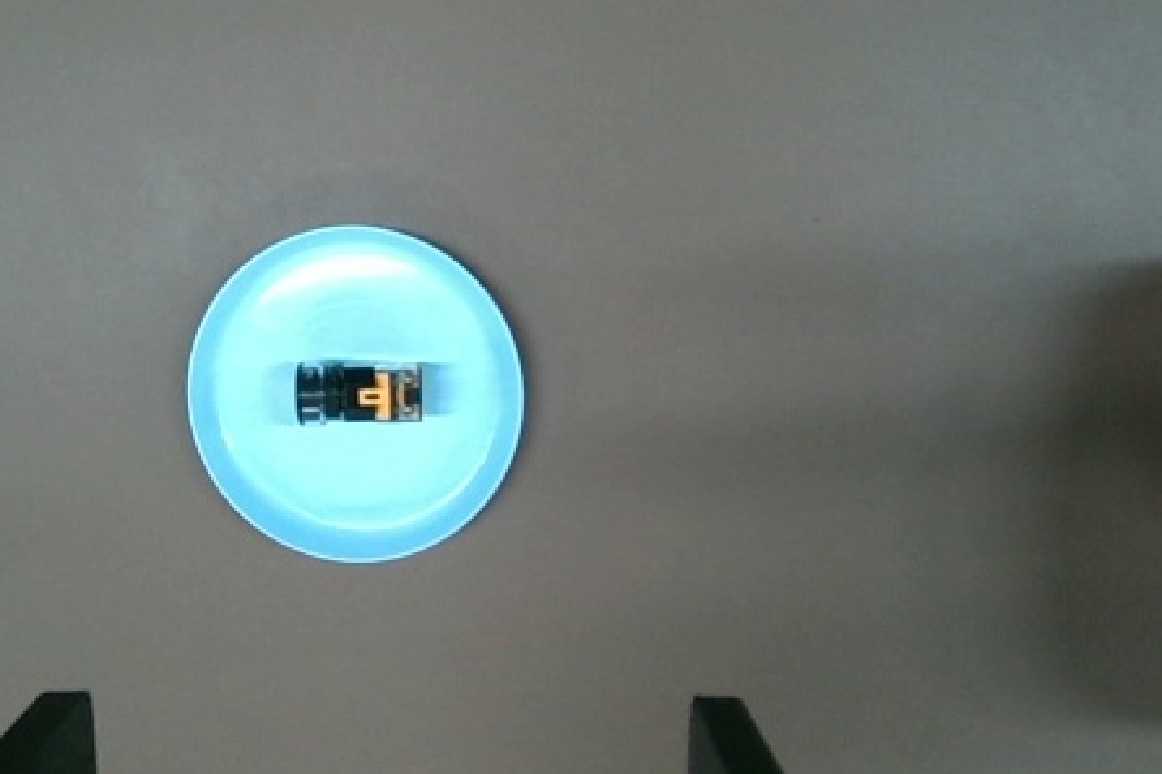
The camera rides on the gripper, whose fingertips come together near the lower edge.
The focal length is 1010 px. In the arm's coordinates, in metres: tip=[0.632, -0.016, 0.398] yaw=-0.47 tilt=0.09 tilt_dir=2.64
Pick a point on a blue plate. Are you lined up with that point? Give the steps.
Blue plate: at (340, 491)
Going straight down, the gripper lands at: (501, 424)
Error right in the picture ≈ -0.091 m
Error up in the picture ≈ -0.039 m
Picture right, in the arm's axes = (cos(yaw), sin(yaw)) = (cos(-0.47), sin(-0.47)) = (0.892, -0.453)
Picture up, in the arm's axes = (-sin(yaw), cos(yaw)) = (0.453, 0.892)
Move = error right × picture right + error up × picture up = -0.091 × (0.892, -0.453) + (-0.039) × (0.453, 0.892) = (-0.099, 0.006) m
Goal = tip + move = (0.632, -0.016) + (-0.099, 0.006) = (0.533, -0.010) m
Distance to move = √((-0.099)² + 0.006²) = 0.099 m
Lined up (within 0.02 m)? 0.099 ≥ 0.02, so no
